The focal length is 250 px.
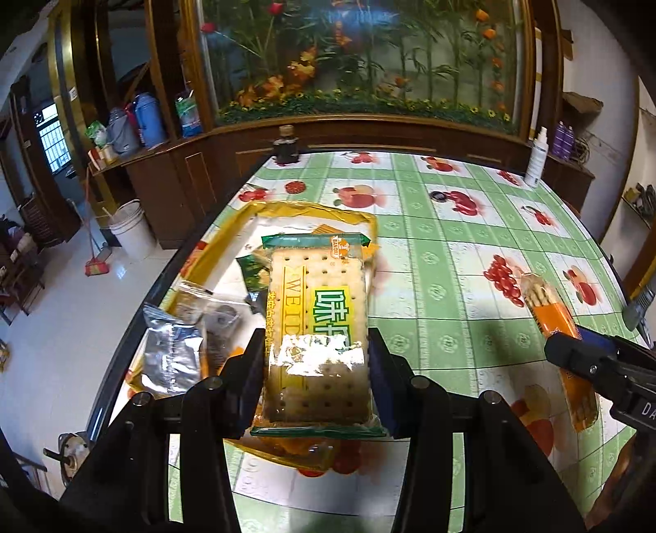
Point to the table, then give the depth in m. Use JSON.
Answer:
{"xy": [451, 263], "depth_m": 0.300}

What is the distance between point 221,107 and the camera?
1.151 m

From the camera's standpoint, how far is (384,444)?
0.533ft

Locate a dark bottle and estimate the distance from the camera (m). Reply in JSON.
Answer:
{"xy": [286, 146], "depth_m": 0.553}

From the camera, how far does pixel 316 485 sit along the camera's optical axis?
0.468 feet

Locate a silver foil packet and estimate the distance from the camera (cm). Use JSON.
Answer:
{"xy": [172, 357], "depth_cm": 17.1}

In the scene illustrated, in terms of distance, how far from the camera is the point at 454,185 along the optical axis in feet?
1.512

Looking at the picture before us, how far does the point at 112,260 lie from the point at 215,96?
1.573 m

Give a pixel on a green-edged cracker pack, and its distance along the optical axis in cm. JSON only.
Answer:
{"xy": [318, 324], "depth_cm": 11.0}

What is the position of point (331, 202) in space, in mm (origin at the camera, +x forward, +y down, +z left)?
(425, -114, -28)

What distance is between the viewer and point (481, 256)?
303 millimetres

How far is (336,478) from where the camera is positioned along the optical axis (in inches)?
5.74

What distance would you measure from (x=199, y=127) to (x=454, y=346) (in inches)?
59.68

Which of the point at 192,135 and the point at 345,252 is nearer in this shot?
the point at 345,252

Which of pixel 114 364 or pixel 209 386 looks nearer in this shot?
pixel 209 386

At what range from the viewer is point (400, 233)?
1.154 feet

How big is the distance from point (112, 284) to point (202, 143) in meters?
1.231

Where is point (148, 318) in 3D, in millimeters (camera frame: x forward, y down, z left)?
(184, 44, 147)

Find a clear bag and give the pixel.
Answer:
[213,316]

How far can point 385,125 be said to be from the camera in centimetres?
108.0

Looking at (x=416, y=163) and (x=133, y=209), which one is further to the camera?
(x=133, y=209)

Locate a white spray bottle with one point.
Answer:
[537, 158]

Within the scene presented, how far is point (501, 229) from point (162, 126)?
1.690 m
